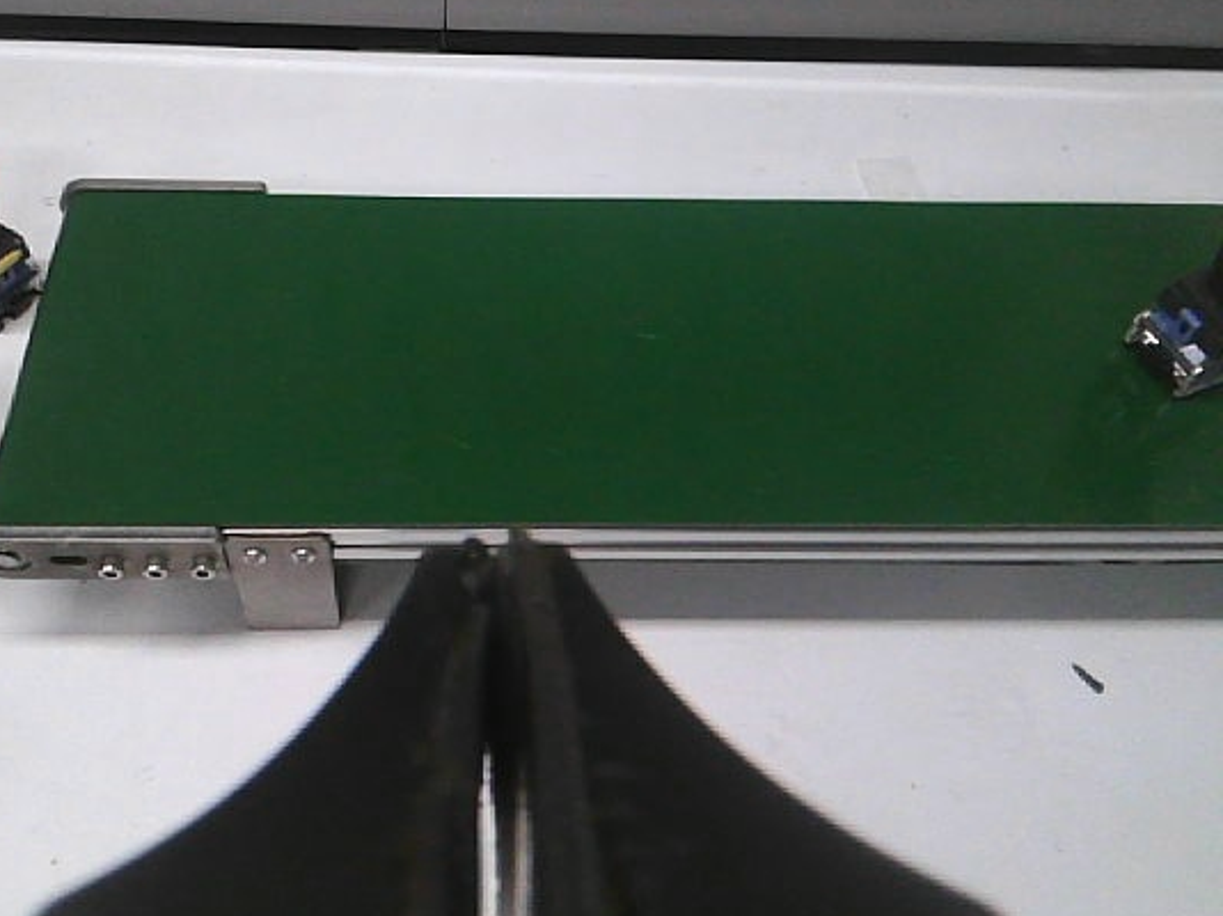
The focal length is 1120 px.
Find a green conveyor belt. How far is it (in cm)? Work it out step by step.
Location: (628, 353)
Edges: (28, 360), (1130, 362)
Span in the image = √((1130 - 28)² + (362 - 360)²) = 1102 px
Real span ≈ 39.3 cm
Distance from the camera = focal length · real span / span in the image = 1120 · 39.3 / 1102 = 39.9 cm
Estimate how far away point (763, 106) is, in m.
0.593
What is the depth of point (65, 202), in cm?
43.7
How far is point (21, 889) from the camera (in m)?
0.353
